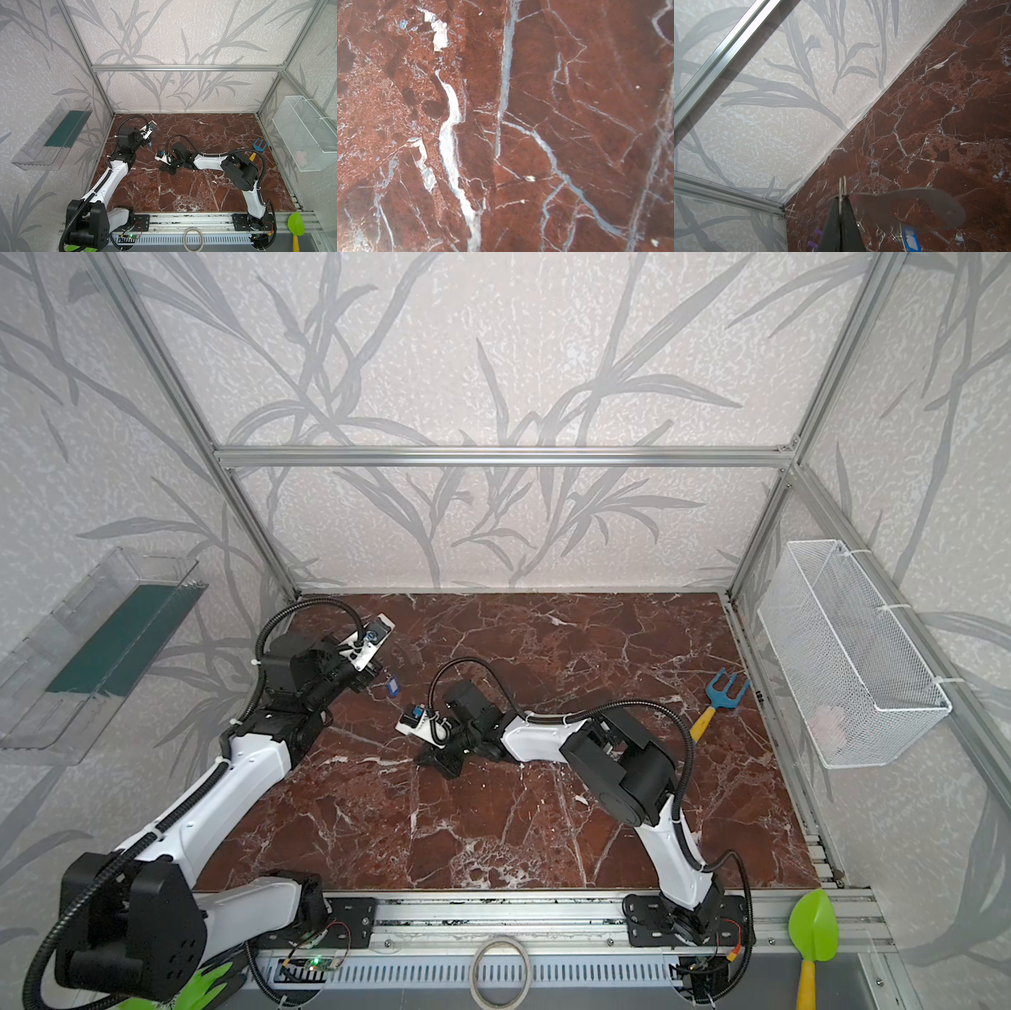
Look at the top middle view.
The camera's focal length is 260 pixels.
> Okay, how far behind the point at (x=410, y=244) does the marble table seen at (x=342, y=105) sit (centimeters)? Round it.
4 centimetres
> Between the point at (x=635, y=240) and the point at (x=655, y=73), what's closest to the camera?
The point at (x=635, y=240)
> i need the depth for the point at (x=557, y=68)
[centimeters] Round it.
19 centimetres
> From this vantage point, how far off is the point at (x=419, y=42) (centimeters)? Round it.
20 centimetres
